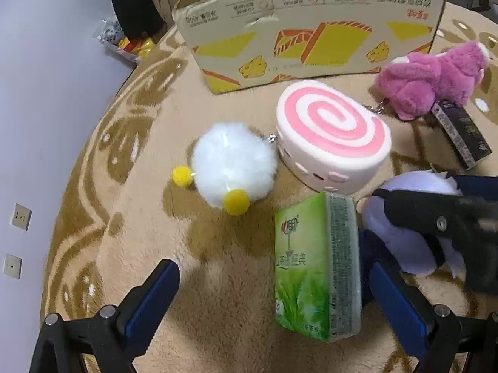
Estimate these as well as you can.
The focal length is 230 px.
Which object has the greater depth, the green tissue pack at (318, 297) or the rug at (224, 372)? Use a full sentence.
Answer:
Between the green tissue pack at (318, 297) and the rug at (224, 372), the one lying at greater depth is the rug.
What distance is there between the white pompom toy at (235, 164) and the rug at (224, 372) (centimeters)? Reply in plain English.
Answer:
Straight-line distance, the white pompom toy at (235, 164) to the rug at (224, 372): 15 centimeters.
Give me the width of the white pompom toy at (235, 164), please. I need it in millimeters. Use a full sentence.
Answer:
The white pompom toy at (235, 164) has a width of 61 millimeters.
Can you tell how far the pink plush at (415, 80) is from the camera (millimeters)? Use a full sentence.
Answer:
The pink plush at (415, 80) appears at a camera distance of 151 millimeters.
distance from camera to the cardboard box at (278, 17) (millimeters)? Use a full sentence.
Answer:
The cardboard box at (278, 17) has a depth from the camera of 150 millimeters.
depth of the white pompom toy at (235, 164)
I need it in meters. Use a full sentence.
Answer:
Relative to the camera, the white pompom toy at (235, 164) sits at a depth of 0.15 meters.
